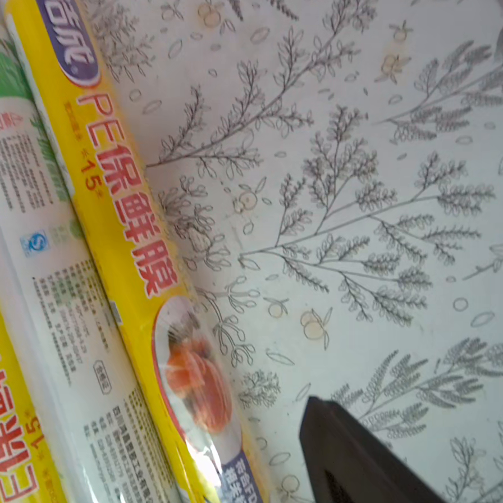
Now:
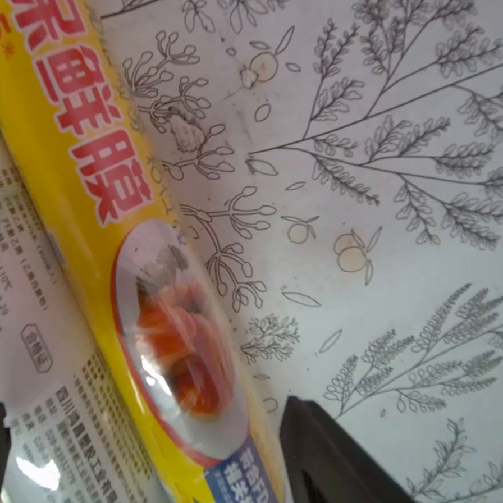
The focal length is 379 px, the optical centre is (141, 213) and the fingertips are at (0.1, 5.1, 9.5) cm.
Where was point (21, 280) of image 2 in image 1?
[94, 331]
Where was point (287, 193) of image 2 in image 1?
[266, 282]
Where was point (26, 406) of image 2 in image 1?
[93, 416]
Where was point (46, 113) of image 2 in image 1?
[118, 229]
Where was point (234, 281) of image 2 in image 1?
[232, 344]
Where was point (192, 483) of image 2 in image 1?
[202, 482]
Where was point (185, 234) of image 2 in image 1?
[198, 307]
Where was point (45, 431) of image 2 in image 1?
[105, 436]
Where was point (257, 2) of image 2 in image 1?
[242, 162]
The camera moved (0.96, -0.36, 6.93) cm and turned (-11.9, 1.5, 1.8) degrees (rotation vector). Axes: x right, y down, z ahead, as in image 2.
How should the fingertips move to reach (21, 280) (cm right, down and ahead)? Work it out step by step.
In image 1: (94, 331)
Lens distortion: small
Corrected for the turn = (94, 331) rotated by (11.9, -1.5, -1.8) degrees = (88, 251)
Disparity in x = 88 - 21 = 67 px
Pixels from centre = 88 - 141 = -53 px
Depth = (focal length · move right - pixels from centre · move ahead) / disparity = (379 · 0.96 - (-53) · 6.93) / 67 = (363.84 - (-367.29)) / 67 = 731.13 / 67 = 10.9 cm
Right of the camera = (x - centre x) · depth / focal length = (21 - 141) · 10.9 / 379 = -3.5 cm
Down from the camera = (y - centre y) · depth / focal length = (280 - 213) · 10.9 / 379 = 1.9 cm
Offset = (right, down, depth) - fingertips = (-3.5, 1.9, 10.9) - (0.1, 5.1, 9.5) = (-3.6, -3.2, 1.4) cm
Between the fingers? no
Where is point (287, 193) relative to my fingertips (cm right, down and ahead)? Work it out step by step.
In image 1: (266, 282)
Lens distortion: small
Corrected for the turn = (266, 282) rotated by (11.9, -1.5, -1.8) degrees = (254, 199)
Disparity in x = 254 - 287 = -33 px
Pixels from centre = 254 - 141 = 113 px
Depth = (focal length · move right - pixels from centre · move ahead) / disparity = (379 · 0.96 - 113 · 6.93) / (-33) = (363.84 - 783.09) / (-33) = -419.25 / (-33) = 12.7 cm
Right of the camera = (x - centre x) · depth / focal length = (287 - 141) · 12.7 / 379 = 4.9 cm
Down from the camera = (y - centre y) · depth / focal length = (193 - 213) · 12.7 / 379 = -0.7 cm
Offset = (right, down, depth) - fingertips = (4.9, -0.7, 12.7) - (0.1, 5.1, 9.5) = (4.8, -5.8, 3.2) cm
Between the fingers? no
